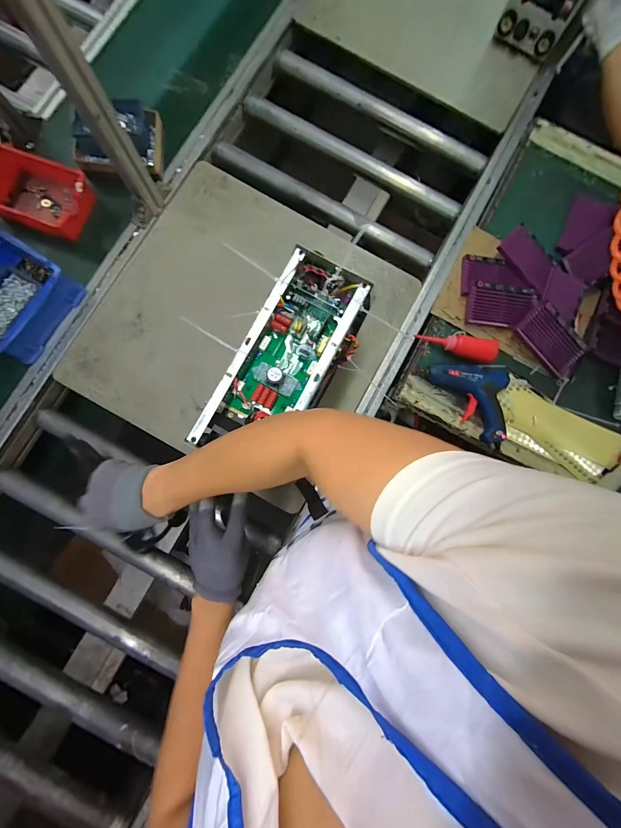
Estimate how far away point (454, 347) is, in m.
0.629
